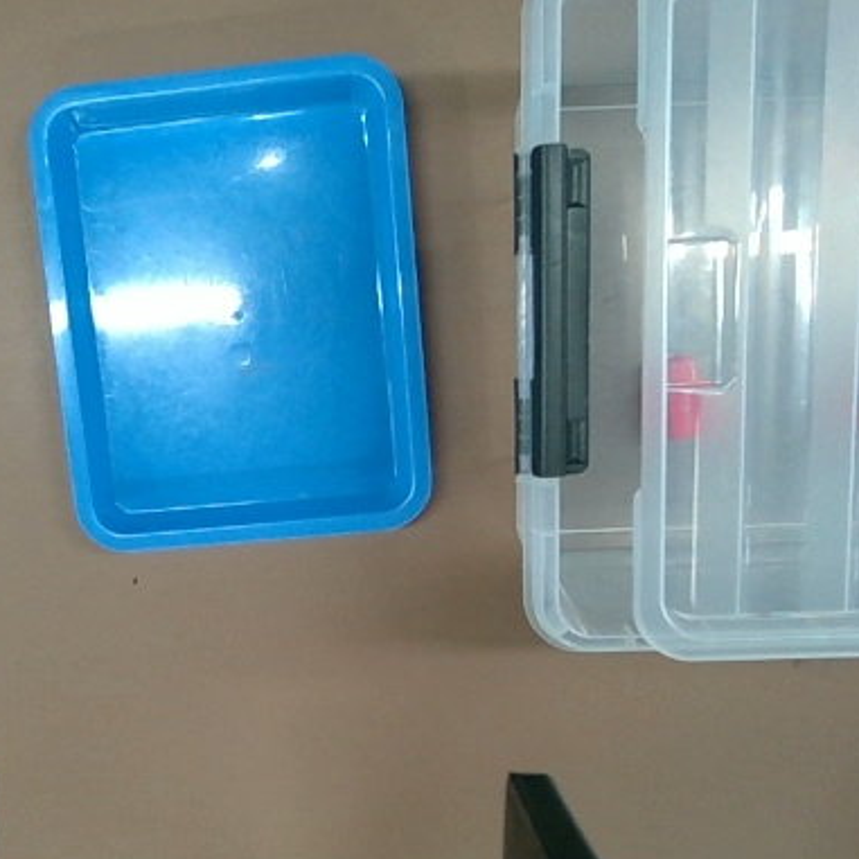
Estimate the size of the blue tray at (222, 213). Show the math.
True span ~ 32.6 cm
Edge pixels: (211, 72), (257, 536)
Span in the image = sqrt((257 - 211)**2 + (536 - 72)**2) = 466 px
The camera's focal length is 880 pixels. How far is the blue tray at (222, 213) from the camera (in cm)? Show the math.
Depth = focal length * true span / span in the image = 880 * 32.6 / 466 = 61.6 cm
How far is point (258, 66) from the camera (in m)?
0.60
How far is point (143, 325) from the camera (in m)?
0.65
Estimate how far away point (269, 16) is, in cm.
61.5
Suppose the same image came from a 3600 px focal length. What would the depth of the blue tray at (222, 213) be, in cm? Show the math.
Depth = focal length * true span / span in the image = 3600 * 32.6 / 466 = 251.8 cm
